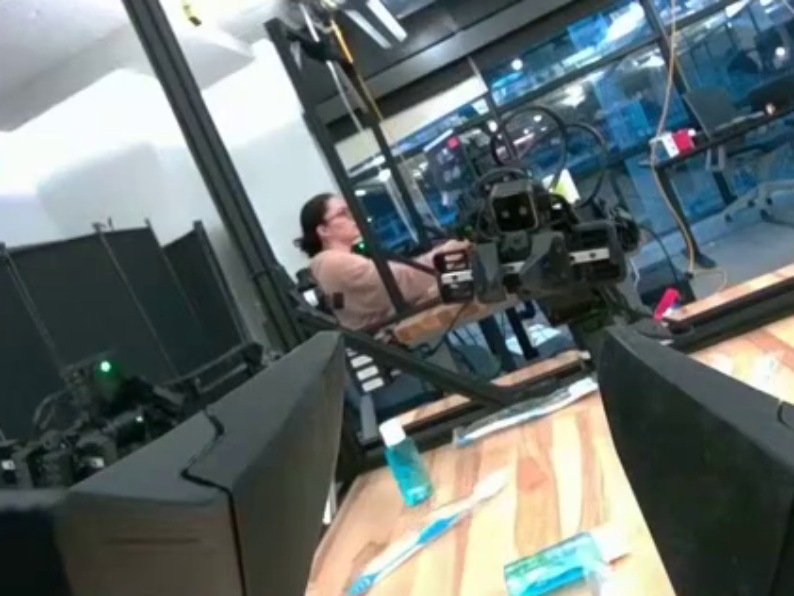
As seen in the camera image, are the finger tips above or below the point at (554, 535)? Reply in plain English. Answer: The finger tips appear above the point at (554, 535) in the camera image.
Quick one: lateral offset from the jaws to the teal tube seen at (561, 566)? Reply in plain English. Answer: I need to move sideways to line up with the teal tube seen at (561, 566), and the move is 3.4 inches to the right.
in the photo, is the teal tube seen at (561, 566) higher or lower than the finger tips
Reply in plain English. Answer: The teal tube seen at (561, 566) is lower in the photo.
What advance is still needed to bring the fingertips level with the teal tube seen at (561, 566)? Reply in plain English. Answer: The teal tube seen at (561, 566) lies ahead of the gripper tips, along the gripper axis, by 9.4 inches.
